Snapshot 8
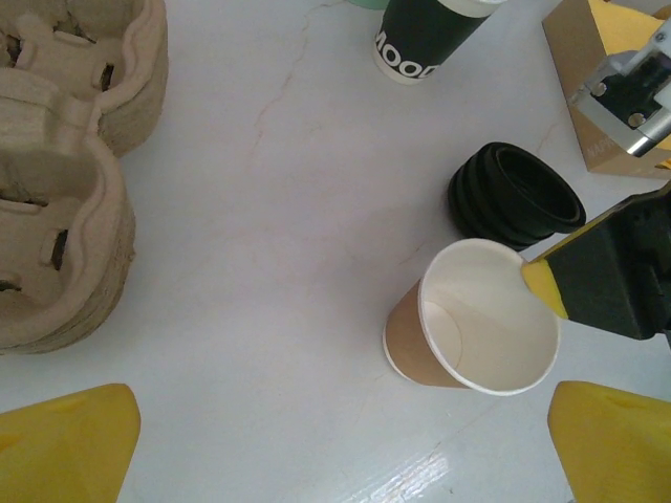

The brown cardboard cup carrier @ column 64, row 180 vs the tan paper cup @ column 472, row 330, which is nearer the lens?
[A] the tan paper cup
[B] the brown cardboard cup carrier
[B] the brown cardboard cup carrier
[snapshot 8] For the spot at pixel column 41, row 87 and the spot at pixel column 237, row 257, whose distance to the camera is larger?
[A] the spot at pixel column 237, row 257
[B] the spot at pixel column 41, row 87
[A] the spot at pixel column 237, row 257
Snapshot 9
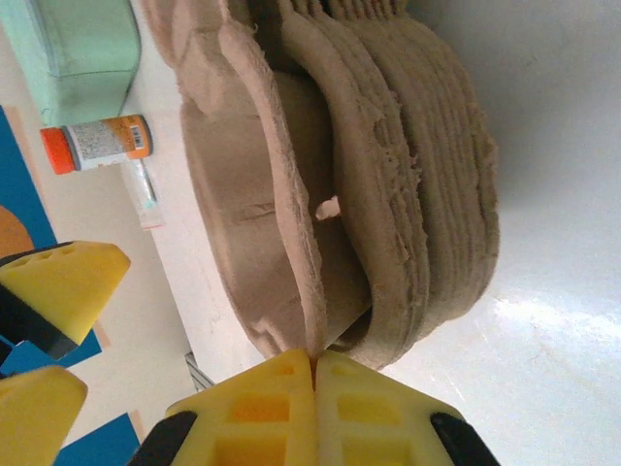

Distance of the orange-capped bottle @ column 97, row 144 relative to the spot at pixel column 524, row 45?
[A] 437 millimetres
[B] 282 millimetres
[A] 437 millimetres
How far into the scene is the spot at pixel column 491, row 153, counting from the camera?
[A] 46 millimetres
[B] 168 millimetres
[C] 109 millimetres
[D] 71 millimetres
[C] 109 millimetres
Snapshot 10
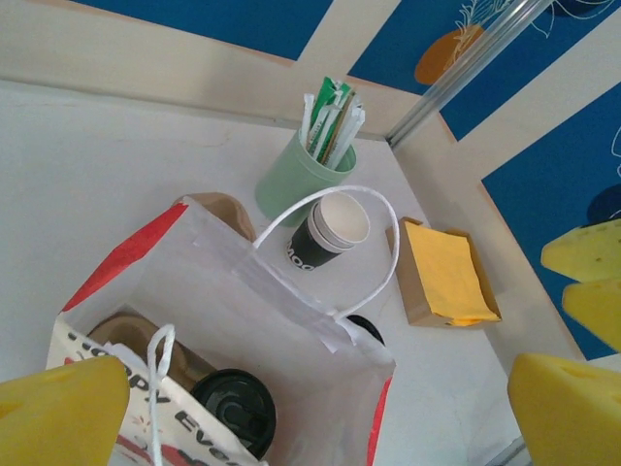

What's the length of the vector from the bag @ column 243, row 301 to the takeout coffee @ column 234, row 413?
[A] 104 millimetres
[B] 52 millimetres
[A] 104 millimetres
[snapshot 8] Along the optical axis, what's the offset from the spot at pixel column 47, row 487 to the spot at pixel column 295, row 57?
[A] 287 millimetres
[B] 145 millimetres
[A] 287 millimetres
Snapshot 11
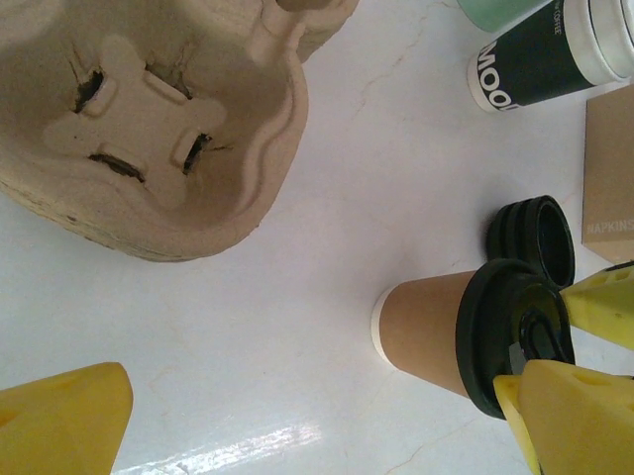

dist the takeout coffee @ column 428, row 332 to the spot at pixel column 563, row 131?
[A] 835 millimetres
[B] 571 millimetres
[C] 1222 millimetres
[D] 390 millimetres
[D] 390 millimetres
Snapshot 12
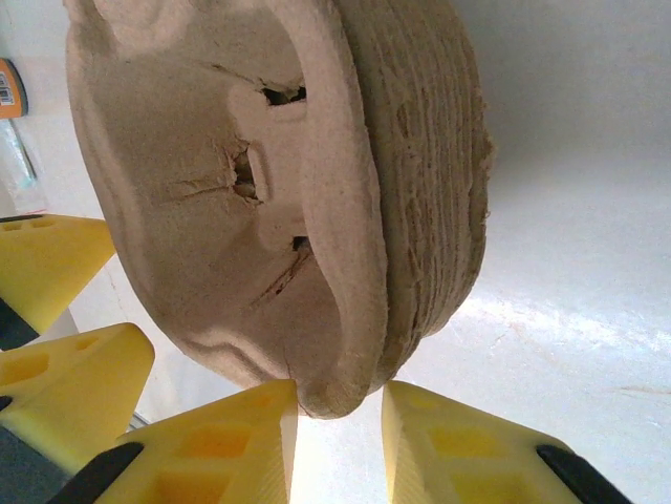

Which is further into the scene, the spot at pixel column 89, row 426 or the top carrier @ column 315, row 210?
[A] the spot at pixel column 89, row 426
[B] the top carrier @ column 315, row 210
[A] the spot at pixel column 89, row 426
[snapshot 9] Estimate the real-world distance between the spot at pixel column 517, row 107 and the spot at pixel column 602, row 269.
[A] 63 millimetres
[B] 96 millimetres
[A] 63 millimetres
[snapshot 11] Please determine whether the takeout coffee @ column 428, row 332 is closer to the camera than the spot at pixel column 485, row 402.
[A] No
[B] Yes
[A] No
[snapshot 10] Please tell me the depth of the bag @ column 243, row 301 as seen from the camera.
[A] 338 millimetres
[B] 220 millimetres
[A] 338 millimetres
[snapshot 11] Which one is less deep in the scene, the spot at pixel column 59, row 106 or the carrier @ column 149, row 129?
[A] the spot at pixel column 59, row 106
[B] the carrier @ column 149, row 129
[A] the spot at pixel column 59, row 106
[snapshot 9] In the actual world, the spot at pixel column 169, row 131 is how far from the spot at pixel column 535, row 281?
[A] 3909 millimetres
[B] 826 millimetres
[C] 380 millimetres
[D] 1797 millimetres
[C] 380 millimetres
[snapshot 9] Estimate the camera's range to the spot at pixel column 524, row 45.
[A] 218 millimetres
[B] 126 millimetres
[B] 126 millimetres
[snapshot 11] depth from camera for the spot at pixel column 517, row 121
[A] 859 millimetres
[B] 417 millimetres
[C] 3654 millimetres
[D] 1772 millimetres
[B] 417 millimetres
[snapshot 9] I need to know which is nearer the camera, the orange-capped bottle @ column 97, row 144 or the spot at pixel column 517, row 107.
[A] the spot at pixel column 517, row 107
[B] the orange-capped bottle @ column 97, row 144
[A] the spot at pixel column 517, row 107
